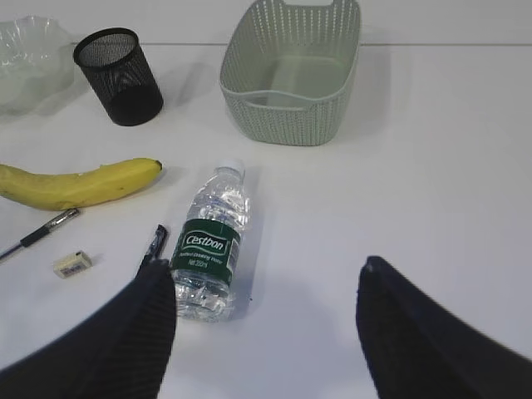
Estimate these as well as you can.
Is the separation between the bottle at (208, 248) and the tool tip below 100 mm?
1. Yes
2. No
2
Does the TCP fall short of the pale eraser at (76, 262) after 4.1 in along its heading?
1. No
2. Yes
2
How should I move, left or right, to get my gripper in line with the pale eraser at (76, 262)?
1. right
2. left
2
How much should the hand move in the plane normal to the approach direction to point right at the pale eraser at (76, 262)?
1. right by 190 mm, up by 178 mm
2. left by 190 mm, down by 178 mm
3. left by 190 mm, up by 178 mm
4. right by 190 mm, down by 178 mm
2
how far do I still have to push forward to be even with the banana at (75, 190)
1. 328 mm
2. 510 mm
1
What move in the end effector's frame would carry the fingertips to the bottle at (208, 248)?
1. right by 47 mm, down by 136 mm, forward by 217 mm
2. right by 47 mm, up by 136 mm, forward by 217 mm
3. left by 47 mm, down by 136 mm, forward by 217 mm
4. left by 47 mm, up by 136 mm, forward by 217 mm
3
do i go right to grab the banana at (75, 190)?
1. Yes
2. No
2
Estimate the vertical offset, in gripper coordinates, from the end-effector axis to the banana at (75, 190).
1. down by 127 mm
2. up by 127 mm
1
